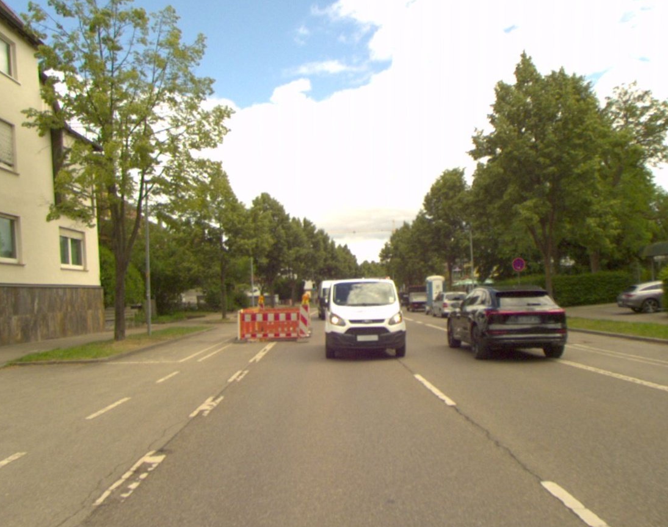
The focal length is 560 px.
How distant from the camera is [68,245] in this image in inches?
888

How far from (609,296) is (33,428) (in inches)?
1396

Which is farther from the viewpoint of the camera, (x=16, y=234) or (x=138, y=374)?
(x=16, y=234)

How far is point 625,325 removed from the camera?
20.0 meters

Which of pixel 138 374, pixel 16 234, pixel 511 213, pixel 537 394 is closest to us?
pixel 537 394

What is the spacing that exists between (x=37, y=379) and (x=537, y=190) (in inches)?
748

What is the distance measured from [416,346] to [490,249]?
35404mm

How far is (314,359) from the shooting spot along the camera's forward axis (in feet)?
47.0

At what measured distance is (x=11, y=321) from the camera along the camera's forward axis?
1775 centimetres

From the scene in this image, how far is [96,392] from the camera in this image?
33.1 ft

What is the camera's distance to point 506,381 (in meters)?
10.1

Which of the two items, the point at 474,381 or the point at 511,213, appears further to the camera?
the point at 511,213

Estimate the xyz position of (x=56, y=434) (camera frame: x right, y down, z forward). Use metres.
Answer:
(-3.55, 2.21, 7.04)

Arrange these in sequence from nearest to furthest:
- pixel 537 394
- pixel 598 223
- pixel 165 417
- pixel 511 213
1. pixel 165 417
2. pixel 537 394
3. pixel 598 223
4. pixel 511 213

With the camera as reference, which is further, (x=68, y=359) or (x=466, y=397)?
(x=68, y=359)

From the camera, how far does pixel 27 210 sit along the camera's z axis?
769 inches

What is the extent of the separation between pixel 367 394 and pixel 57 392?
5.83m

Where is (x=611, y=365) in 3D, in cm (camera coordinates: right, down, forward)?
(600, 221, 1178)

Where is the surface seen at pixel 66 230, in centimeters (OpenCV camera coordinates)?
(-1063, -123, 2242)

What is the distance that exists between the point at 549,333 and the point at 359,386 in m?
3.71

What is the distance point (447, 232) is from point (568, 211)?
2092 cm

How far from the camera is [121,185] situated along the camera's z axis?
15.5 metres

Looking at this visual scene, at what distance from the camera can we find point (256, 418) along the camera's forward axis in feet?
25.0
